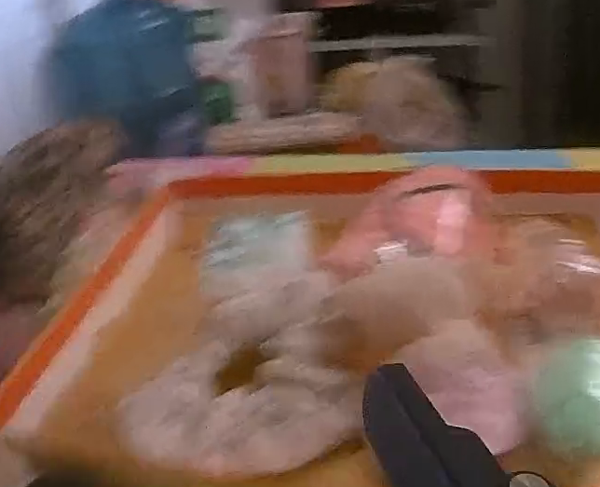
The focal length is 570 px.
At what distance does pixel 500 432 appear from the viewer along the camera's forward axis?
0.179 metres

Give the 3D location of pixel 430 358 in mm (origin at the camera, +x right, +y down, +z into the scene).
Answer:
(48, 41, 201)

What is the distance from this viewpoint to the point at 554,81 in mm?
1655

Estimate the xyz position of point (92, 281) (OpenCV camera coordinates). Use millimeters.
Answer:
(-103, 20, 274)

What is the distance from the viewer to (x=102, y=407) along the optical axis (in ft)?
0.779

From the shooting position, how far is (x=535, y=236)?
263mm

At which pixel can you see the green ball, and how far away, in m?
(585, 397), 0.172 m

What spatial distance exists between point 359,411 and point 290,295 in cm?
5.8

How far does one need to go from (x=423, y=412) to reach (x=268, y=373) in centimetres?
13.1

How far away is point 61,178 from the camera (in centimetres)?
18.3

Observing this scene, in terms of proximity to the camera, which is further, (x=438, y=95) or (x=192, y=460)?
(x=438, y=95)

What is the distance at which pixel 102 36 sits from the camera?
0.932m

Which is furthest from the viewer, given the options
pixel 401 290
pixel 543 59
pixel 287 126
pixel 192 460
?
pixel 543 59

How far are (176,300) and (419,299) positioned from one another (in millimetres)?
148

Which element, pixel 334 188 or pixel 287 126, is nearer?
pixel 334 188

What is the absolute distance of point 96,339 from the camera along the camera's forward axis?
272mm

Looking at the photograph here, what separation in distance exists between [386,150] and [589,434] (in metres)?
0.878

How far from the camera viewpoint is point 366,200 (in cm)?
35.8
